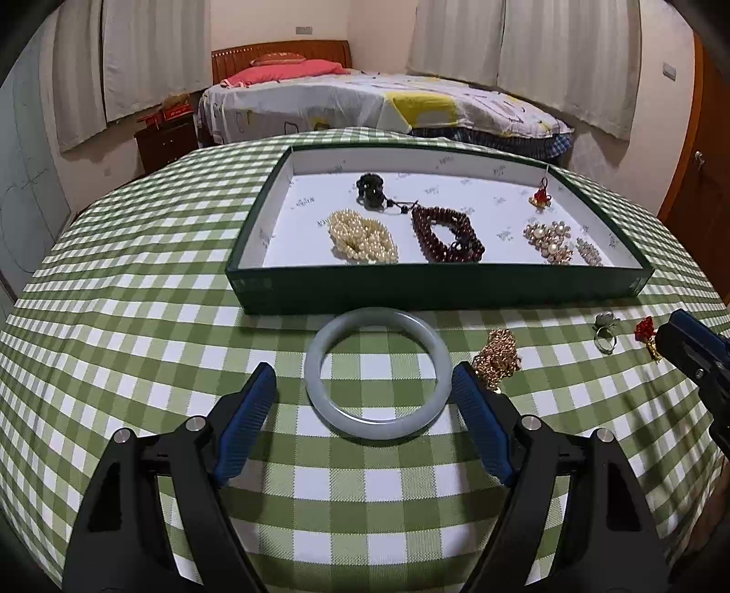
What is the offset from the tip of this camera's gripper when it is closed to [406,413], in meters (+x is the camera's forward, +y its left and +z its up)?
(-0.014, -0.019, -0.018)

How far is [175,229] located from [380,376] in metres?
0.23

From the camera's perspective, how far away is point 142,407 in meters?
0.10

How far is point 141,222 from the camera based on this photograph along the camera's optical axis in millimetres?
237

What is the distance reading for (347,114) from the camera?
0.55 metres

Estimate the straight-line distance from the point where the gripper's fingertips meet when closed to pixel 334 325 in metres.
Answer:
0.03

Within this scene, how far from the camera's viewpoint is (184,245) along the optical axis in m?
0.20

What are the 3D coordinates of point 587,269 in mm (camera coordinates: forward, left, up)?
(138, -143, 16)

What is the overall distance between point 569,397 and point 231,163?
17.61 inches

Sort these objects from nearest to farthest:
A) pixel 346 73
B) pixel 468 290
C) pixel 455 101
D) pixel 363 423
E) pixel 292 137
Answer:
pixel 363 423 < pixel 468 290 < pixel 292 137 < pixel 455 101 < pixel 346 73

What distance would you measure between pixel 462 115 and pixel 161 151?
1.92m

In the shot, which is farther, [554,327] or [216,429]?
[554,327]

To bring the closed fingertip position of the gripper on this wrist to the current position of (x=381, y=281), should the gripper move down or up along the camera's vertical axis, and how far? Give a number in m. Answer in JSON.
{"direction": "up", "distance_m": 0.041}

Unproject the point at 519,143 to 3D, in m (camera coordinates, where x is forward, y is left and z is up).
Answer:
(0.834, -0.586, 0.575)

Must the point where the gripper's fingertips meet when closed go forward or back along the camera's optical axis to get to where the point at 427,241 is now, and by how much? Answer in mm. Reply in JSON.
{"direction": "forward", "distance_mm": 60}

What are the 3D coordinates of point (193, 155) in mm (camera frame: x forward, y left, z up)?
(466, 367, 298)

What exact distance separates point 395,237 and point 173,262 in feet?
0.58

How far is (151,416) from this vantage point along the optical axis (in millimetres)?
103

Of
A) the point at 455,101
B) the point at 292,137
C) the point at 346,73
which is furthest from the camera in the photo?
the point at 346,73

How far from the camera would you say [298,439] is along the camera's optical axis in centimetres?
10.7

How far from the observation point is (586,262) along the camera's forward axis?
19.8 centimetres

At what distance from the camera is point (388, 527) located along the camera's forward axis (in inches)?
3.17

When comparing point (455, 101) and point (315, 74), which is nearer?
point (455, 101)

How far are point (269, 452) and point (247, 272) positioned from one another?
0.08 m

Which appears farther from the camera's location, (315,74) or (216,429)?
(315,74)

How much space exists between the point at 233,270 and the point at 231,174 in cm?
25.4

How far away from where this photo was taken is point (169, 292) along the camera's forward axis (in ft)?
0.54
